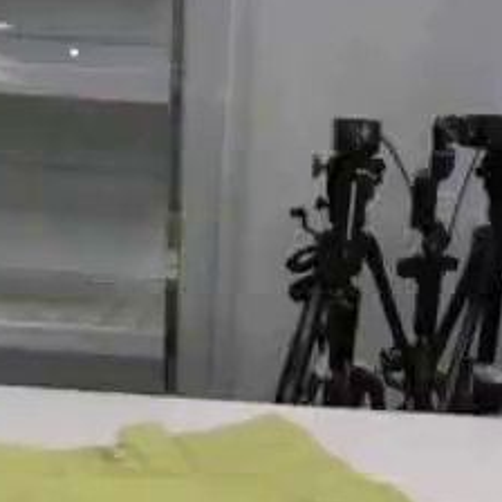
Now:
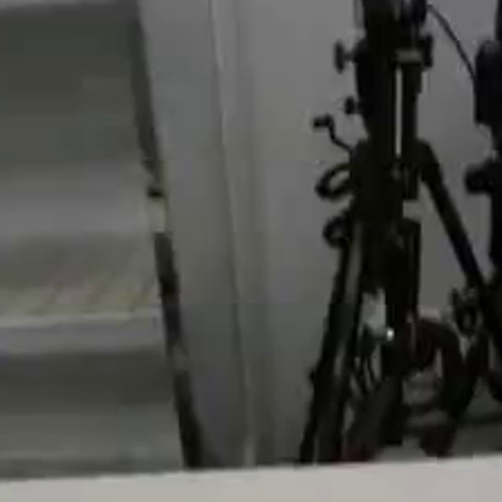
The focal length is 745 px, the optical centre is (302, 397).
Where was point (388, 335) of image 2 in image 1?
[330, 377]
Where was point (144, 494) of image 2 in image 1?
[160, 406]
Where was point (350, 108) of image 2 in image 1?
[320, 205]
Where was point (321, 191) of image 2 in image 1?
[291, 266]
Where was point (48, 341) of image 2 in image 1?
[69, 343]
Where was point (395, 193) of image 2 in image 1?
[345, 269]
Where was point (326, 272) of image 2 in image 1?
[287, 325]
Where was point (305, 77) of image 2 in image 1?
[289, 178]
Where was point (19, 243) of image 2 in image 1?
[40, 274]
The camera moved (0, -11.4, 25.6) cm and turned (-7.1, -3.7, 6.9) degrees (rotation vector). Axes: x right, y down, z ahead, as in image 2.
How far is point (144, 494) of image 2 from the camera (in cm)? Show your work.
Same point in image 1: (160, 406)
Lens distortion: small
Corrected for the turn = (160, 406) rotated by (7.1, 3.7, -6.9) degrees = (205, 328)
Shift in y = 328 - 494 = -166 px
Pixels from centre = 328 - 397 = -69 px
Depth = (focal length · move down - pixels from centre · move ahead) / shift = (745 · (-11.4) - (-69) · 25.6) / (-166) = (-8493 - (-1766.4)) / (-166) = -6726.6 / (-166) = 40.5 cm
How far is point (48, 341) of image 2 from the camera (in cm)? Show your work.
Same point in image 1: (69, 343)
Lens distortion: small
Corrected for the turn = (69, 343) rotated by (7.1, 3.7, -6.9) degrees = (108, 277)
Shift in y = 277 - 341 = -64 px
Pixels from centre = 277 - 397 = -120 px
Depth = (focal length · move down - pixels from centre · move ahead) / shift = (745 · (-11.4) - (-120) · 25.6) / (-64) = (-8493 - (-3072)) / (-64) = -5421 / (-64) = 84.7 cm
